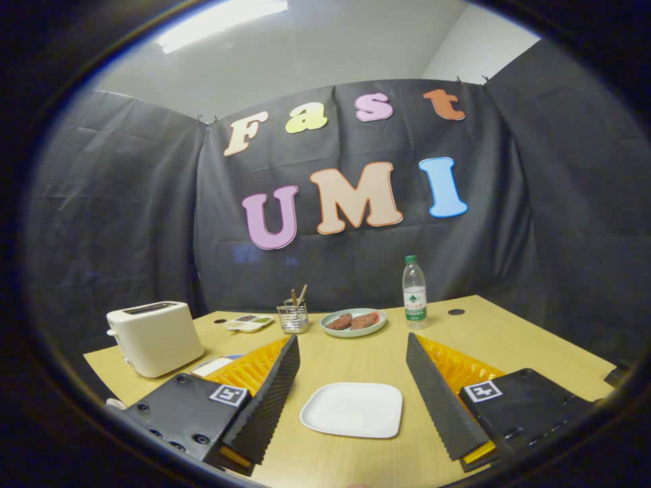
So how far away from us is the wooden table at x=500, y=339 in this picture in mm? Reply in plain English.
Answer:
About 348 millimeters.
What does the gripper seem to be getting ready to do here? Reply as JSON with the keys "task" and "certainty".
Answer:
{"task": "handling or preparing food at a table set with dishes and a toaster", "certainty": "low"}
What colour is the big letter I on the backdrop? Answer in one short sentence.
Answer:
The letter I is light blue.
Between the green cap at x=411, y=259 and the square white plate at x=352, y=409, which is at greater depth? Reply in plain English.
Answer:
The green cap is farther.
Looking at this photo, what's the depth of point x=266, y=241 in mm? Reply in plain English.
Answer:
The depth is 1084 millimeters.
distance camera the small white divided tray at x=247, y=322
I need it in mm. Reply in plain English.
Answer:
Estimated at 765 millimeters.
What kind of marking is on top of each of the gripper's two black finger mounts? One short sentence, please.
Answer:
Each one has a square black-and-white marker, like a printed tag.
